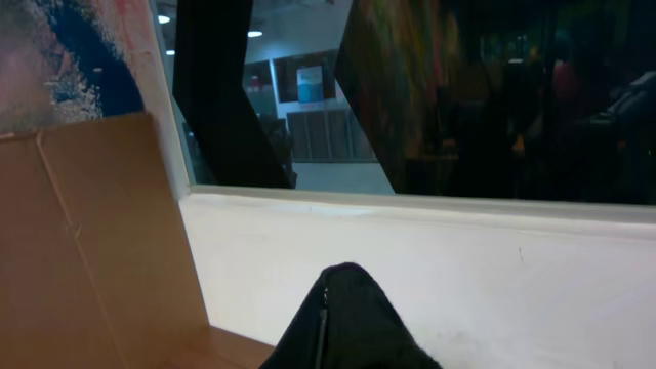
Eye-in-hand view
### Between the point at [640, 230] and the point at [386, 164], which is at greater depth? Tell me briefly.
The point at [386, 164], by depth.

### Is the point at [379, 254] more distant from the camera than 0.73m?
no

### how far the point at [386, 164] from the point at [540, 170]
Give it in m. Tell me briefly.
About 0.229m apart.

